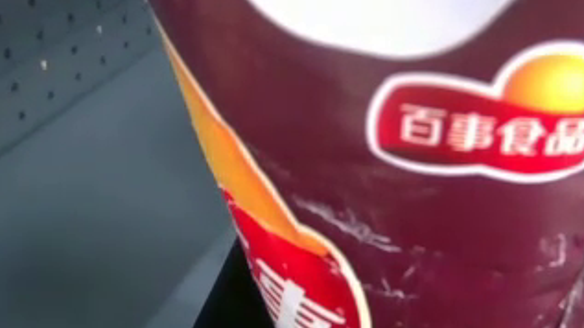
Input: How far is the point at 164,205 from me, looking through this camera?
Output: 38.8 centimeters
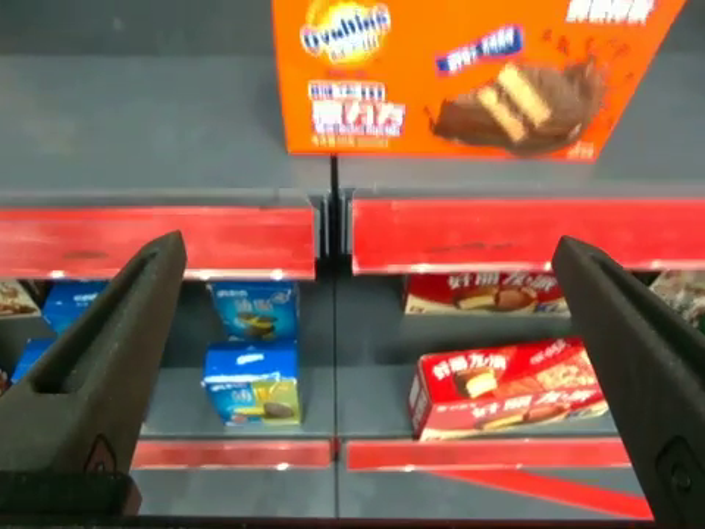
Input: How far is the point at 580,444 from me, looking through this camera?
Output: 60.4 centimeters
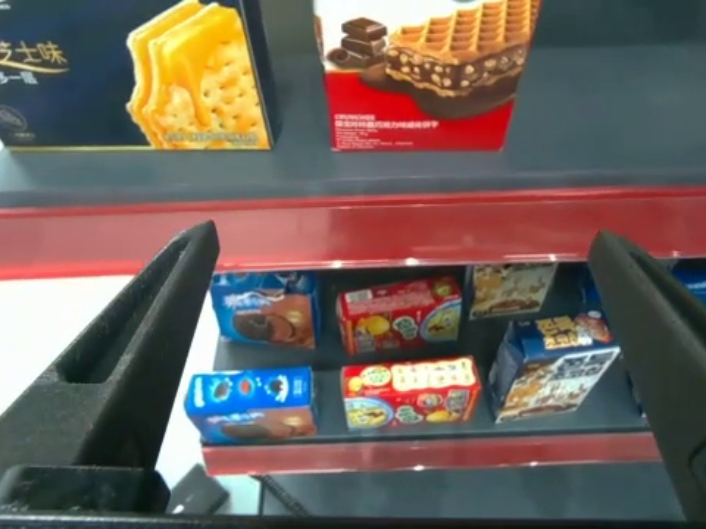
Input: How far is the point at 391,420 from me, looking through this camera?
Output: 55.5 centimeters
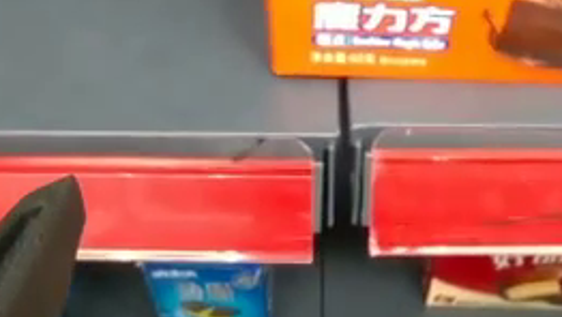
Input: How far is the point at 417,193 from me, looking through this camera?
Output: 26.6 centimeters
